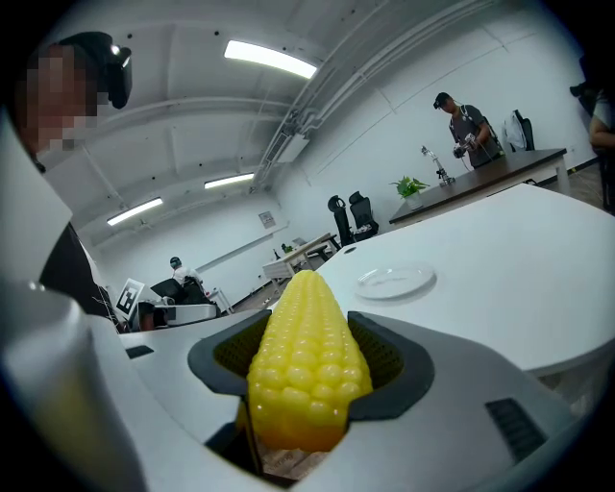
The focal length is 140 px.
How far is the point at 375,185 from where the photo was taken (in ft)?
8.735

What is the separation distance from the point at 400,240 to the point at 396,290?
30.7cm

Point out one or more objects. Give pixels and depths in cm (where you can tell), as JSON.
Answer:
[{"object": "plate", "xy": [396, 281], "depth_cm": 27.3}, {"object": "corn cob", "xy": [307, 364]}]

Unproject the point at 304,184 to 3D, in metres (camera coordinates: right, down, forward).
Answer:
(-0.127, -1.621, 4.022)

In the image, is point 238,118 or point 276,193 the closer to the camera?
point 238,118

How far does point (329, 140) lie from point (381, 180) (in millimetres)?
1497

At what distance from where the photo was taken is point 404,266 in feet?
0.988

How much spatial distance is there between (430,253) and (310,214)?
4.105 meters

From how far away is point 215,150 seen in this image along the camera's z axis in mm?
2609

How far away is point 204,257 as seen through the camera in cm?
355.1

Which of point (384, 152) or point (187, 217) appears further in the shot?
point (187, 217)

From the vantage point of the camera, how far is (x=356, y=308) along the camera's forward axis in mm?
273

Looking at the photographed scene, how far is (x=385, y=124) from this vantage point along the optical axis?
1.984m

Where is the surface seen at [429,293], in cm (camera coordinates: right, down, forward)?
(20.1, 8.7, 19.4)

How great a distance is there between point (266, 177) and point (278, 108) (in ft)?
7.510

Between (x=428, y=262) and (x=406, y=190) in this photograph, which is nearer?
(x=428, y=262)

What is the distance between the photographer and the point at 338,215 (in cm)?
146.3

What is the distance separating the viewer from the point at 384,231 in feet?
9.447
